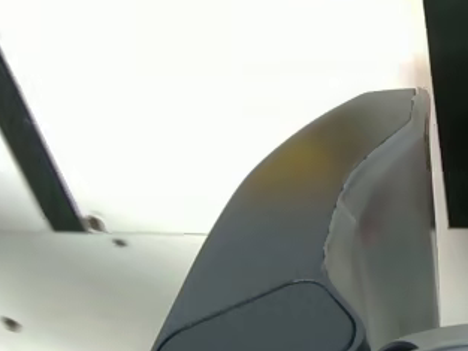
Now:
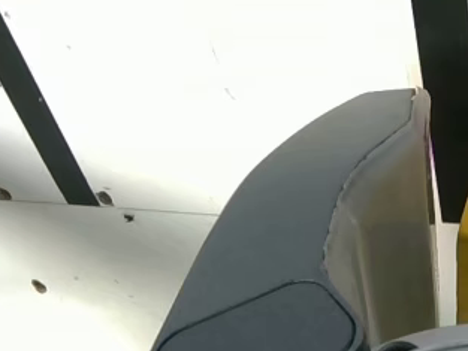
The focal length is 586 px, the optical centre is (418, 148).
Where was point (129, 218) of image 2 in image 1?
[119, 244]
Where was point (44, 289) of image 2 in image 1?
[18, 327]
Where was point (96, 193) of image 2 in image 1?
[84, 218]
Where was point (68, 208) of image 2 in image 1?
[51, 236]
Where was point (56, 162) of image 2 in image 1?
[41, 187]
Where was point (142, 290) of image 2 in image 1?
[127, 324]
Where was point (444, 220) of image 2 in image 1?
[452, 224]
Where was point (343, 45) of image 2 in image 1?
[354, 56]
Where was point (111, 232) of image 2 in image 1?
[98, 260]
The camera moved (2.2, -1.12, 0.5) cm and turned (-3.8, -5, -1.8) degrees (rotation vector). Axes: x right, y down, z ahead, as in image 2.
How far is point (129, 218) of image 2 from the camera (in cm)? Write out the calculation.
Same point in image 1: (119, 244)
Lens distortion: small
Corrected for the turn = (119, 244) rotated by (3.8, 5, 1.8) degrees = (181, 193)
Disparity in x = 181 − 129 = 52 px
Pixels from centre = 181 − 418 = -237 px
Depth = (focal length × move right − pixels from centre × move ahead) / disparity = (586 × 2.2 − (-237) × 0.5) / 52 = (1289.2 − (-118.5)) / 52 = 1407.7 / 52 = 27.1 cm
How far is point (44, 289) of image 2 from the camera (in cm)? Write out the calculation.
Same point in image 1: (18, 327)
Lens distortion: too large to triangulate
Depth by eye ≈ 33.0 cm
